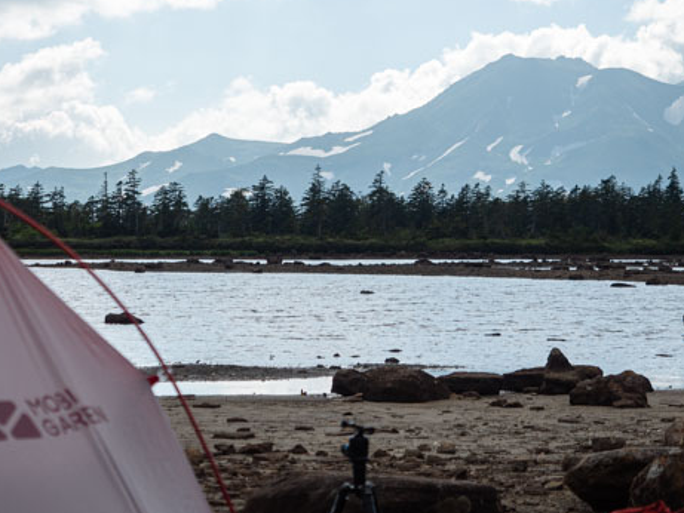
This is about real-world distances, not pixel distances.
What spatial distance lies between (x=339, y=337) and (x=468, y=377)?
14.8m

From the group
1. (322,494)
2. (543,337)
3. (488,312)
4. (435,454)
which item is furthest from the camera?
(488,312)

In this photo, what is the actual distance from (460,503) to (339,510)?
2068mm

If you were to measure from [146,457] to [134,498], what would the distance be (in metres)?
0.37

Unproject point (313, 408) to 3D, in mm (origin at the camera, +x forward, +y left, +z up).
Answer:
(19710, 501, -2689)

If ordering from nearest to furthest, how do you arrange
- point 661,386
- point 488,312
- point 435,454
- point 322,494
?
point 322,494, point 435,454, point 661,386, point 488,312

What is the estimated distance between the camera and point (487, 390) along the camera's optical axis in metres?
23.6

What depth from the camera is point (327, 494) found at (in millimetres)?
9224

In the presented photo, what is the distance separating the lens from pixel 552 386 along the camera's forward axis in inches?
923

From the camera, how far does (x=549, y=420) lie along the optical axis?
18.6 m

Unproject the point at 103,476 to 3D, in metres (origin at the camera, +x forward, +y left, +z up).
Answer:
(5.80, 1.26, -1.17)

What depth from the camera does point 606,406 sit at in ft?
67.4

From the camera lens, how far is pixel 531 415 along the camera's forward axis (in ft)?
63.1

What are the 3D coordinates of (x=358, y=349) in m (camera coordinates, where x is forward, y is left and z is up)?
(34.12, -0.49, -2.83)

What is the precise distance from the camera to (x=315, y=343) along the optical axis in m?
35.7

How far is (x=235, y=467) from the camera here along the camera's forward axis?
12418 mm

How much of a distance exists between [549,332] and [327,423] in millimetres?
25720

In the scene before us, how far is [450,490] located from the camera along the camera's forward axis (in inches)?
363

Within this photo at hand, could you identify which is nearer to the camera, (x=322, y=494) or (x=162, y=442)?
(x=162, y=442)

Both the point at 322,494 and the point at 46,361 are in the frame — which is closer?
the point at 46,361

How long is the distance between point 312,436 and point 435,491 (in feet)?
21.5

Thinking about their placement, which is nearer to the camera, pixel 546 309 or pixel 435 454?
pixel 435 454

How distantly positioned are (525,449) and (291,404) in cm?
648
